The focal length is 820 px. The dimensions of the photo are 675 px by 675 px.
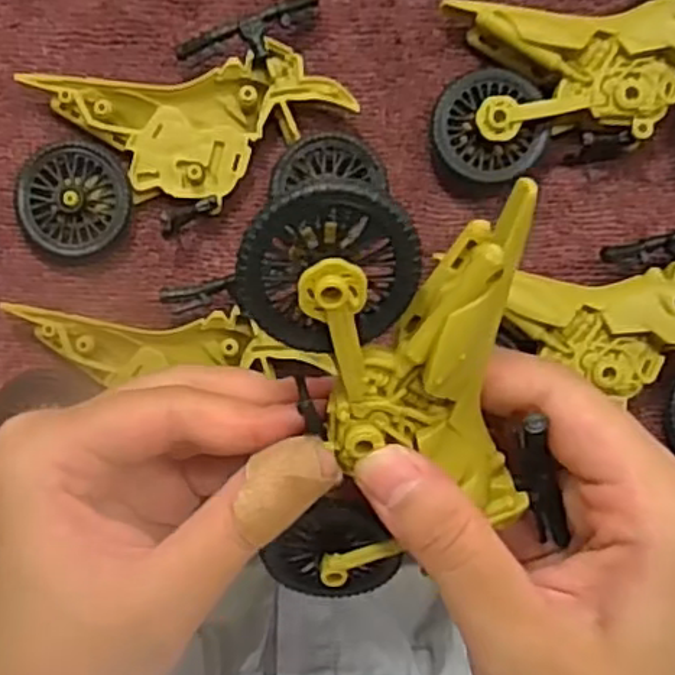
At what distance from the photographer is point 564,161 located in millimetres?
296

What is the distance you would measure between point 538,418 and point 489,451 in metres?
0.016

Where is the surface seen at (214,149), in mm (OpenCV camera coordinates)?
(-42, -60, 273)

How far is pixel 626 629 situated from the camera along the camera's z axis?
18.4cm

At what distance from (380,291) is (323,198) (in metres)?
0.025

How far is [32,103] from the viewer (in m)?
0.272

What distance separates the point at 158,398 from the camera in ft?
0.639

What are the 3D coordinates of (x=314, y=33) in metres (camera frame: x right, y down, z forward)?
(-0.010, -0.098, 0.287)

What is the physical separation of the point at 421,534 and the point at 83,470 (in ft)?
0.268

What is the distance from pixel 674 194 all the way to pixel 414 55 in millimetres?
98

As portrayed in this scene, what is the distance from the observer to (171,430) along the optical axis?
19.4 cm

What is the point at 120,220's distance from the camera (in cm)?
26.8

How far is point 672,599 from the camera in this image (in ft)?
0.607

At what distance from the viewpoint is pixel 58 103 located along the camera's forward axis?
0.875ft

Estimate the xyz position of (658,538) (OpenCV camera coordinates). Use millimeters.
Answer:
(68, 45, 184)

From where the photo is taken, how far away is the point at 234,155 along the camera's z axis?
274mm
